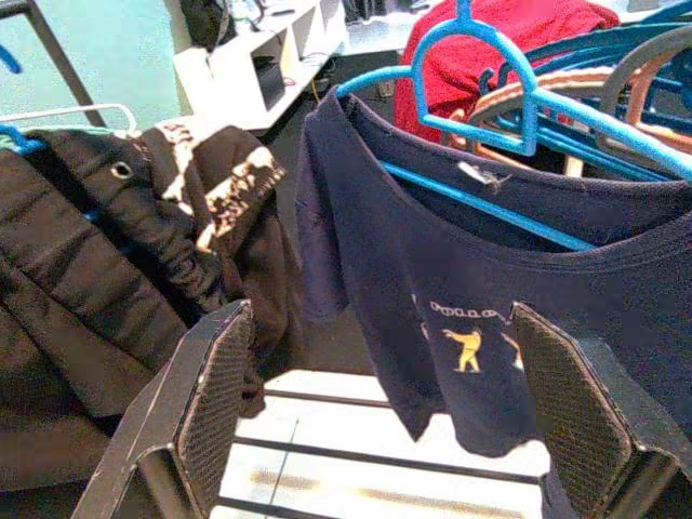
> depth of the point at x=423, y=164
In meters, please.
0.259 meters
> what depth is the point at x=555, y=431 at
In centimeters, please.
9.0 centimeters
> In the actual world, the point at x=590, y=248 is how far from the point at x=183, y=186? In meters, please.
0.304 meters
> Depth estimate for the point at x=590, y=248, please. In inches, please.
8.5 inches
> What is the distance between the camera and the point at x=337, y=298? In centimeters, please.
43.7 centimeters
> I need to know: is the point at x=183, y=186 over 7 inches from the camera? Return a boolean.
true
